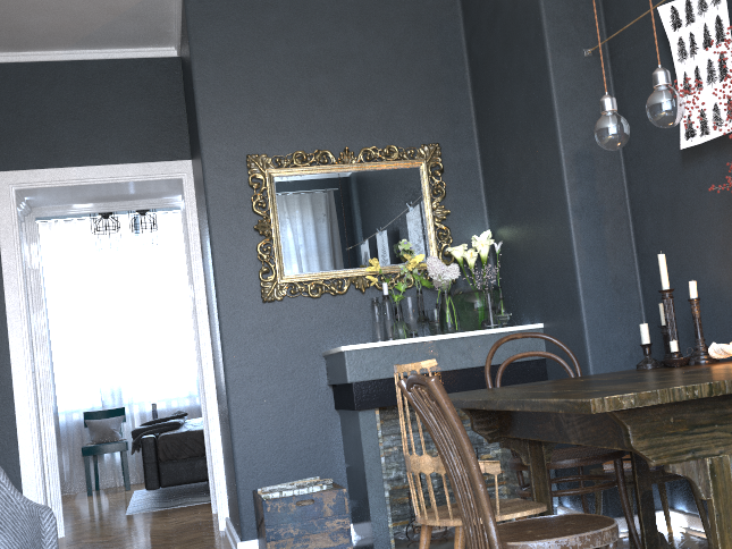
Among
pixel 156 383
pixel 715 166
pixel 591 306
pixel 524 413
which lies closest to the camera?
pixel 524 413

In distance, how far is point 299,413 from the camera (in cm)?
518

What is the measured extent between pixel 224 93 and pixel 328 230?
89 centimetres

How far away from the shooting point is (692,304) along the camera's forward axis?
345 cm

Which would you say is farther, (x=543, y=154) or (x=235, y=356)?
(x=235, y=356)

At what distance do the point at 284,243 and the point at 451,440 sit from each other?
9.82 ft

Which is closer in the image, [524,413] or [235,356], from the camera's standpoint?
[524,413]

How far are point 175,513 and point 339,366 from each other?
315cm

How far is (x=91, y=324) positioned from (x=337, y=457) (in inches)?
237

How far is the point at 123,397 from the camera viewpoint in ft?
34.6

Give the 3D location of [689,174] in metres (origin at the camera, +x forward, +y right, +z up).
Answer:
(3.94, 1.29, 0.40)

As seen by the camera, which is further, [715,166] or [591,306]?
[591,306]

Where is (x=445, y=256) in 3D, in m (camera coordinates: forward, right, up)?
(5.43, 0.43, 0.09)

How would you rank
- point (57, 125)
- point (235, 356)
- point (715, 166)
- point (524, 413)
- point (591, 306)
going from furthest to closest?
point (57, 125), point (235, 356), point (591, 306), point (715, 166), point (524, 413)

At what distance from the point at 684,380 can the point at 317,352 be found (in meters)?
3.09

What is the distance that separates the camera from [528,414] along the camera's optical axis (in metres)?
3.13

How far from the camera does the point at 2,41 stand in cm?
604

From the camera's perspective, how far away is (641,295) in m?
4.43

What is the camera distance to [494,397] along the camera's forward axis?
9.00 feet

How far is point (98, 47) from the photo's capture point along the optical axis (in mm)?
6286

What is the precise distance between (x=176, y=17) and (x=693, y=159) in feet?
10.7

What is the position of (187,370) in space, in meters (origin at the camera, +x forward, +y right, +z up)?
(10.65, -1.85, -1.00)

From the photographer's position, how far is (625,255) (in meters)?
4.44
